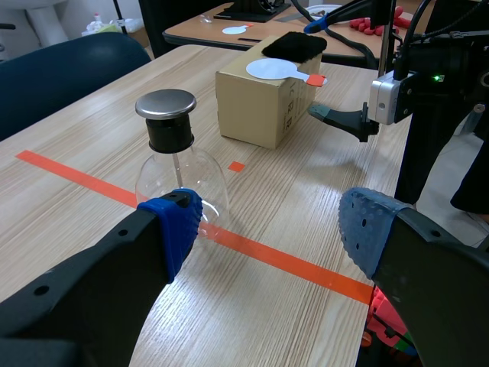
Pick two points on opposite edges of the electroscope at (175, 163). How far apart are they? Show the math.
Physical size ~ 7.3 cm
Edges: (142, 164), (217, 163)
Size in pixels = sqrt((217 - 142)**2 + (164 - 163)**2) = 75 px
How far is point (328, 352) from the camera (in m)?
0.243
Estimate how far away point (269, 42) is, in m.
0.489
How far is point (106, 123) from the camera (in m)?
0.523
